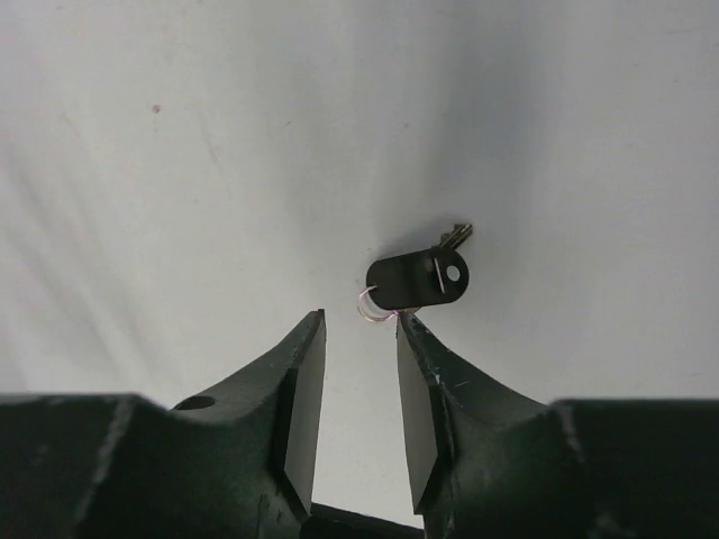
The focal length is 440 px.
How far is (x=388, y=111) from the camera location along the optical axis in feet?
0.537

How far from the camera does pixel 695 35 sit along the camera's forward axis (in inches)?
4.68

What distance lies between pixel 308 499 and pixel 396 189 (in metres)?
0.113

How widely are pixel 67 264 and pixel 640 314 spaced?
13.01 inches

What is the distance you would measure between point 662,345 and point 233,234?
189 mm

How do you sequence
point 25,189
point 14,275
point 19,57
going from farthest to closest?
point 14,275 > point 25,189 > point 19,57

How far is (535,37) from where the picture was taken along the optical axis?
0.135 m

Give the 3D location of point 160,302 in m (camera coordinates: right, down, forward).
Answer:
(-0.125, 0.018, 0.268)

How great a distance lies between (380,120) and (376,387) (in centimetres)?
12.6

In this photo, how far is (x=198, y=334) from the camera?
263 millimetres

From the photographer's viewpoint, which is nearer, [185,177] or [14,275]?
[185,177]

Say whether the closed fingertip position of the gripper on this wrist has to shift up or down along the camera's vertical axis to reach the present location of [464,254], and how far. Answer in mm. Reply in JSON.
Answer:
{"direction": "up", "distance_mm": 24}

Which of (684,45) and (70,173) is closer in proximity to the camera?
(684,45)

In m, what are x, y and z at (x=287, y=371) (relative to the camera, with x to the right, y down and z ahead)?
(-0.017, 0.021, 0.094)

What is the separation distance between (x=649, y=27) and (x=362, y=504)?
0.860 ft

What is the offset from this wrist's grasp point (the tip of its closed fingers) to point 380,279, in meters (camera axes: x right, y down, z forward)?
(0.008, -0.014, 0.041)

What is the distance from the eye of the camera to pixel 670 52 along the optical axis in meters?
0.122

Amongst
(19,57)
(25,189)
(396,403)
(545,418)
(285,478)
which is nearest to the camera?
(545,418)

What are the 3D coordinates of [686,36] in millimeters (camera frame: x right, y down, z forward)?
(89, -65, 120)

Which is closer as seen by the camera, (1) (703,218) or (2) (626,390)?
(1) (703,218)

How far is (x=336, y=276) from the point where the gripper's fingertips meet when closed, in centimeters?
5.7

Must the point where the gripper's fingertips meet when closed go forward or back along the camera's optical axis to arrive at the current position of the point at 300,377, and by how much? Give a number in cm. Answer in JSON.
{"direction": "back", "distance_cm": 4.8}

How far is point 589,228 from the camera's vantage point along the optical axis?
14.9cm

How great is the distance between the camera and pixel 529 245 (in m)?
0.160

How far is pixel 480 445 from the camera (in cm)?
5.0

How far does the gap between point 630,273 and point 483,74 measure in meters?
0.084

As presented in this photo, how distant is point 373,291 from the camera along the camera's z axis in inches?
7.71
